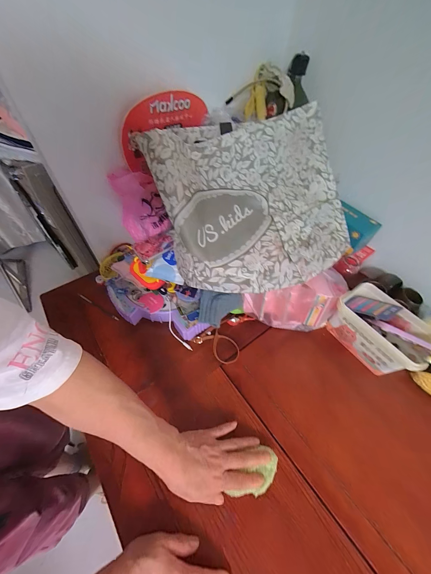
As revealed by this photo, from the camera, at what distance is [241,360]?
465mm

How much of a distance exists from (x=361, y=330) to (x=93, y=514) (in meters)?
1.19

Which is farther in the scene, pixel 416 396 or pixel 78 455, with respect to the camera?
pixel 78 455

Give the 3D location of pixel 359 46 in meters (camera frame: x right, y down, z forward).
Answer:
(0.358, -0.599, 0.537)

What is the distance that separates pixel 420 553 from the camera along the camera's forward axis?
310 mm

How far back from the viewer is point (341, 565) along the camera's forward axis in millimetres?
299

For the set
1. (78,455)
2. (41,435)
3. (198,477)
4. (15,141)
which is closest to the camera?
(198,477)

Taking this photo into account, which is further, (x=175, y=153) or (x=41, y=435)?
(x=41, y=435)

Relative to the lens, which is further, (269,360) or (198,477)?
(269,360)

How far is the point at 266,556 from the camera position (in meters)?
0.30

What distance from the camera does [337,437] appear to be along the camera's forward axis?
0.40 m

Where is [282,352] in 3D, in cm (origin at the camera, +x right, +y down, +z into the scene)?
(14.8, 14.6, 47.8)

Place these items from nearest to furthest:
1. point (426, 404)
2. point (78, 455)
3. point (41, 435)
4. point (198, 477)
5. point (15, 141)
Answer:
1. point (198, 477)
2. point (426, 404)
3. point (41, 435)
4. point (15, 141)
5. point (78, 455)

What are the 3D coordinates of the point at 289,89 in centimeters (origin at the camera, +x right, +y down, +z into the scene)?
(14.7, -39.4, 42.8)

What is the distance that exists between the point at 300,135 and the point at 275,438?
57.9 centimetres

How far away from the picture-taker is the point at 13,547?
1.282ft

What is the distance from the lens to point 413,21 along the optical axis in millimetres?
518

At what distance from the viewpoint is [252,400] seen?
0.42 meters

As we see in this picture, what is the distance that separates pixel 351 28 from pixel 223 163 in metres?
0.44

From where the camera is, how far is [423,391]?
43.5cm

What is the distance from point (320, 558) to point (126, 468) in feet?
1.01

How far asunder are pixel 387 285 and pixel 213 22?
654mm

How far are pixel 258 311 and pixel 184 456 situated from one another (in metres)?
0.28
